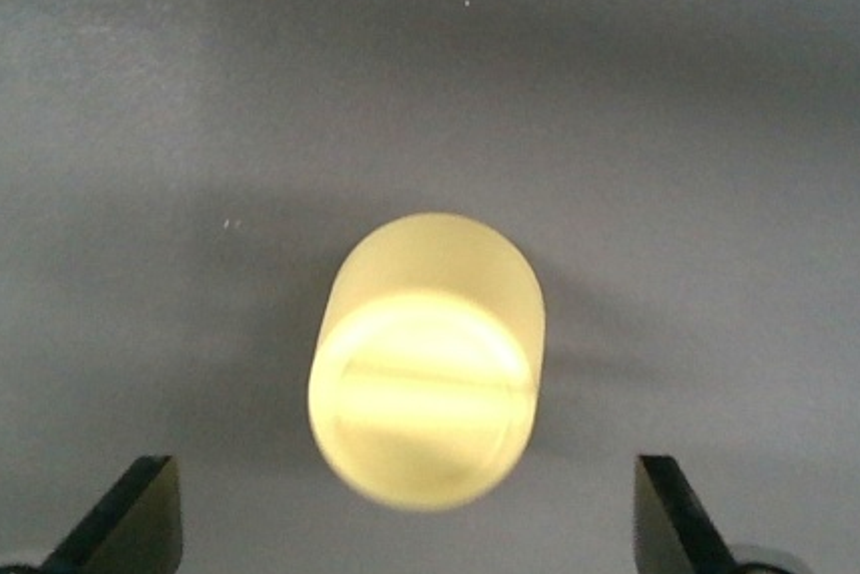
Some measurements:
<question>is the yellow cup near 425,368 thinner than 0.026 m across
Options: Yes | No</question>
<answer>No</answer>
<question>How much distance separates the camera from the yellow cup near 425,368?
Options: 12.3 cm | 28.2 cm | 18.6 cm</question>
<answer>18.6 cm</answer>
